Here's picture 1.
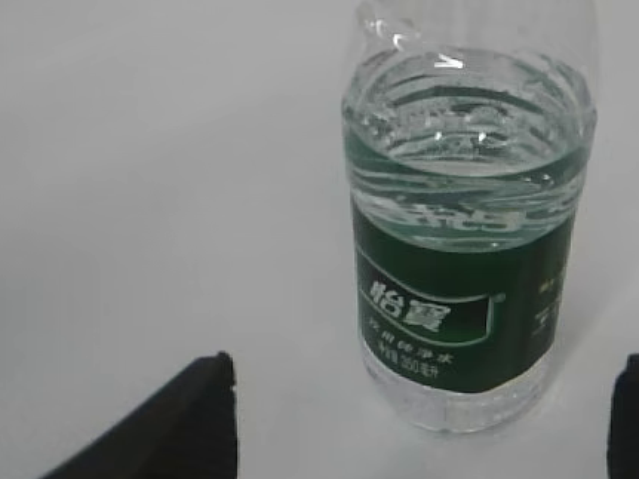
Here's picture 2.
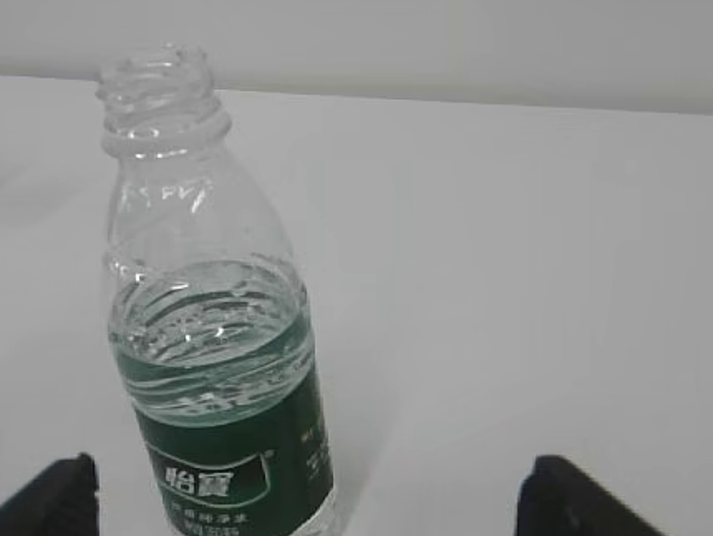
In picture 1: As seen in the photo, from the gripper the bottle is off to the right.
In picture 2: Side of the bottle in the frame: left.
